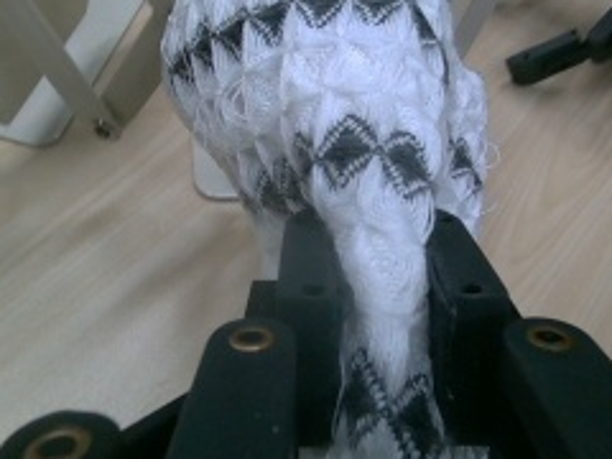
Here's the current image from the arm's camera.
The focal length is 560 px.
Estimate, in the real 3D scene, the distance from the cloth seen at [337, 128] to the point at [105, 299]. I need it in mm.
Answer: roughly 152 mm
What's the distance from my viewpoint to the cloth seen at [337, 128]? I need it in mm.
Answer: roughly 88 mm
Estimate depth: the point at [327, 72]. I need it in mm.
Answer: roughly 89 mm
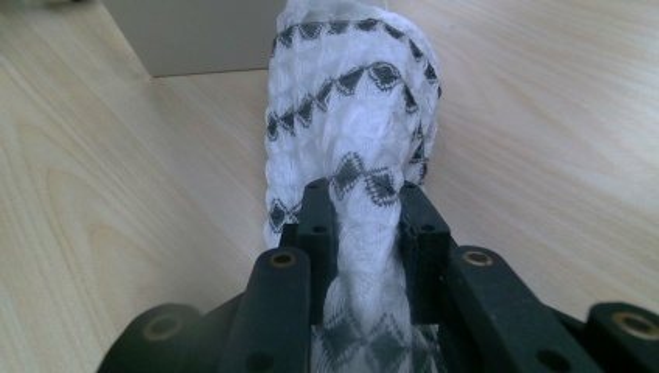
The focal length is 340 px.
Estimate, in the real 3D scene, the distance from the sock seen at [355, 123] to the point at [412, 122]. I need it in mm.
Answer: roughly 16 mm
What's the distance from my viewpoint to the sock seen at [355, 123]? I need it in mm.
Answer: roughly 84 mm
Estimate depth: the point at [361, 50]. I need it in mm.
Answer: roughly 90 mm
